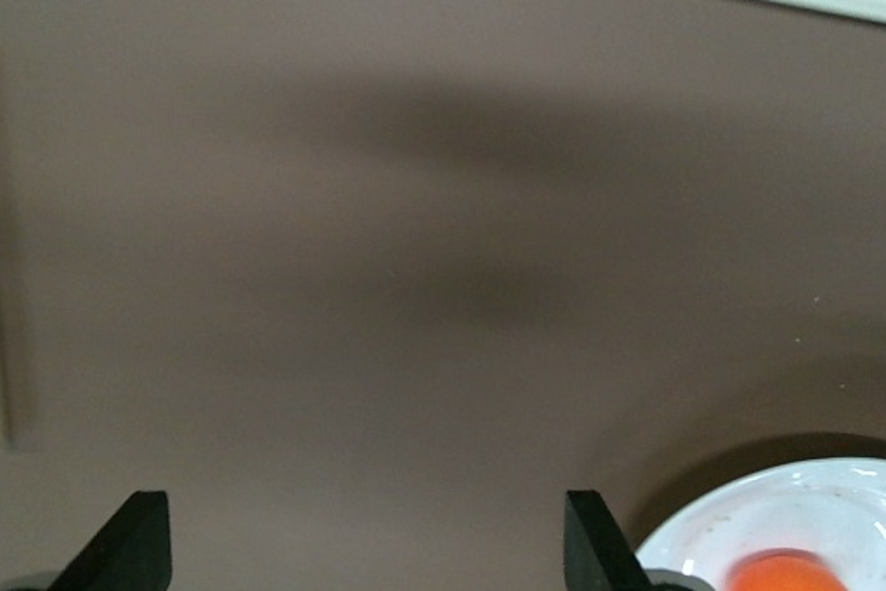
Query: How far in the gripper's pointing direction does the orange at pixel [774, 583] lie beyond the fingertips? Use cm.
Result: 21 cm.
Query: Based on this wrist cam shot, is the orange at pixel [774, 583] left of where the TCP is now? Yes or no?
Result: No.
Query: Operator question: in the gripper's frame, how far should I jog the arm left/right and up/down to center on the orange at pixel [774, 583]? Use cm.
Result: 22 cm to the right; 15 cm down.
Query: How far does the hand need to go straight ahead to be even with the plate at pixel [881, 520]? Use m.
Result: 0.21 m.
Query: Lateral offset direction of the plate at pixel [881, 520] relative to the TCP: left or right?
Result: Right.
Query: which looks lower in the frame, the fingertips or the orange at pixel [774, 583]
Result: The orange at pixel [774, 583].
